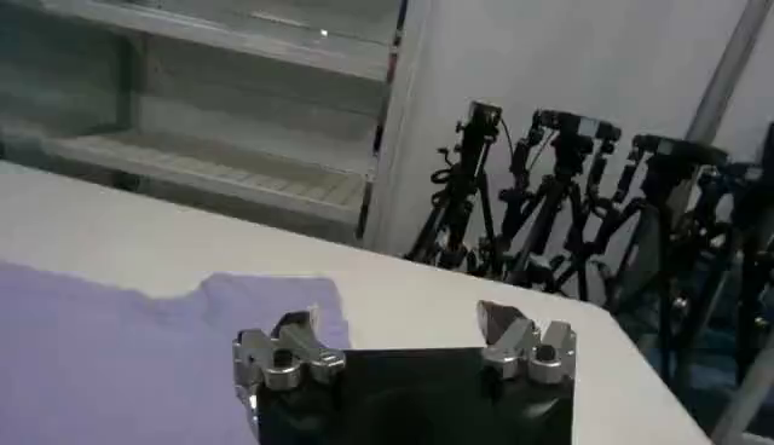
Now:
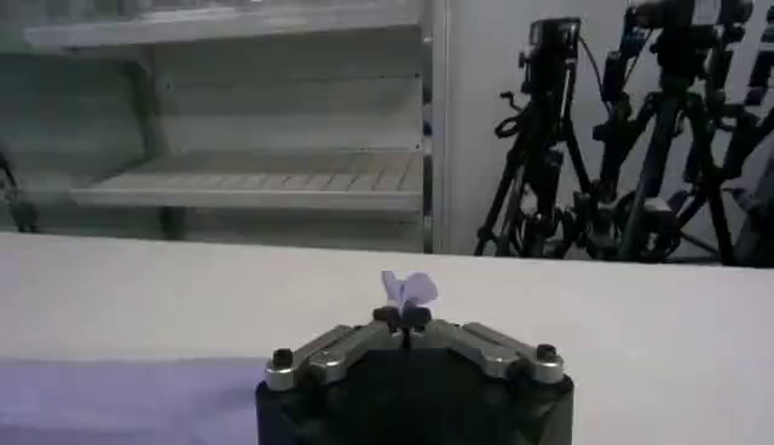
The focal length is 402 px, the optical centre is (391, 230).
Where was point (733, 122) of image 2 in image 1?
[604, 212]
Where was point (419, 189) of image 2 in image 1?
[358, 207]
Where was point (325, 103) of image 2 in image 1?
[296, 120]
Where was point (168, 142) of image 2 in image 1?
[141, 117]
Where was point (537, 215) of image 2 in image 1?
[447, 249]
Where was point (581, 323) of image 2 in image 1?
[437, 303]
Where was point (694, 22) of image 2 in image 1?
[579, 132]
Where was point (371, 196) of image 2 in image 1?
[318, 205]
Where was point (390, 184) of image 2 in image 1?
[336, 198]
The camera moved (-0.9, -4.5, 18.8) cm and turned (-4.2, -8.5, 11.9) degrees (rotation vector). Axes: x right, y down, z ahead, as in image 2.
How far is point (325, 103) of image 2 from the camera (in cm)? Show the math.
Match in image 1: (296, 120)
Lens distortion: small
With the camera's turn undone = (296, 120) rotated by (4.2, 8.5, -11.9) degrees = (332, 107)
Shift in x = 332 - 325 = 7 px, too small to triangulate
Estimated depth ≈ 117.9 cm
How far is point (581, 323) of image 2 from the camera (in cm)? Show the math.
Match in image 1: (437, 303)
Lens distortion: small
With the camera's turn undone = (437, 303) rotated by (4.2, 8.5, -11.9) degrees = (509, 257)
Shift in x = 509 - 581 = -72 px
Pixels from centre = 509 - 391 = 118 px
Depth = (focal length × move right - pixels from centre × move ahead) / shift = (402 × (-0.9) - 118 × 18.8) / (-72) = (-361.8 - 2218.4) / (-72) = -2580.2 / (-72) = 35.8 cm
